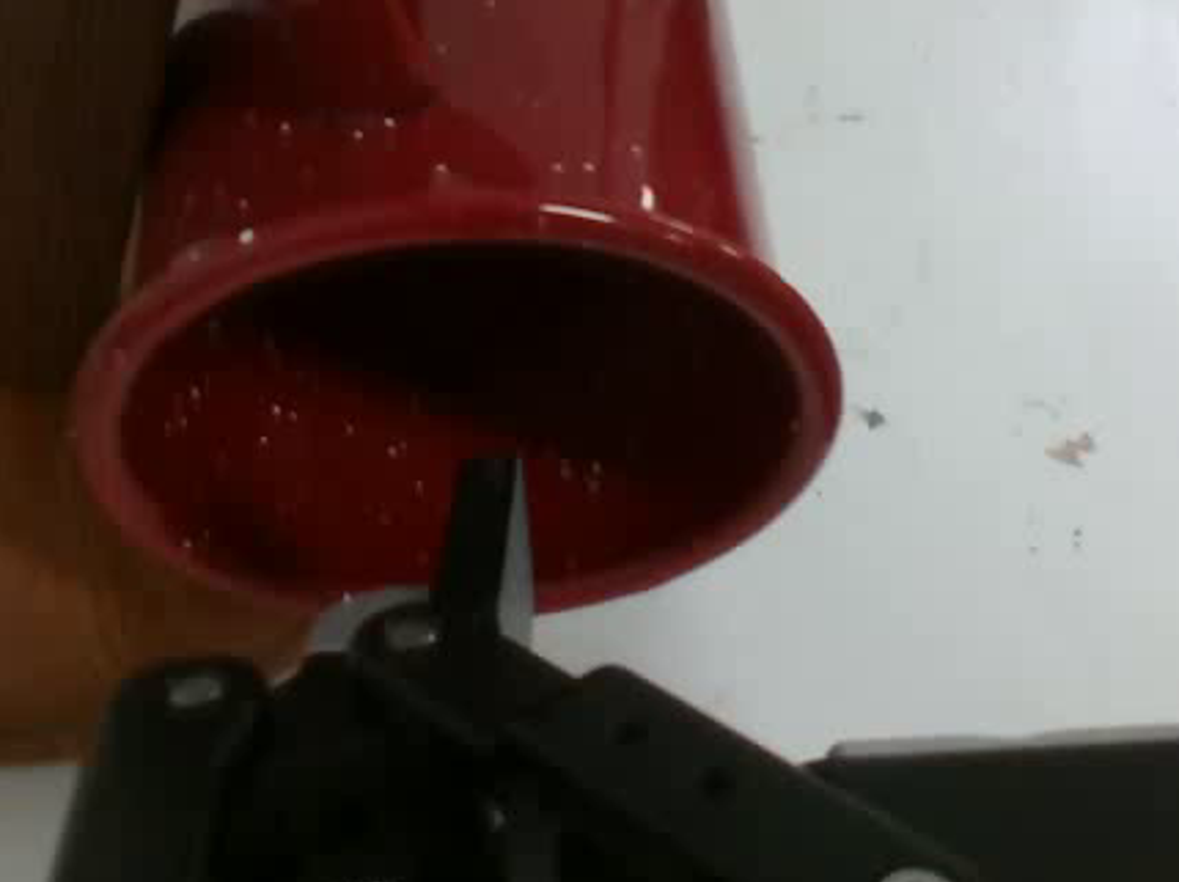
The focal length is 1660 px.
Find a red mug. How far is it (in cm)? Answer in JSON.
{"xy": [449, 207], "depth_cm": 17.5}
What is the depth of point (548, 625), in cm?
29.5
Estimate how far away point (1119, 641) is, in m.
0.334
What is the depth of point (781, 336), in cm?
20.0
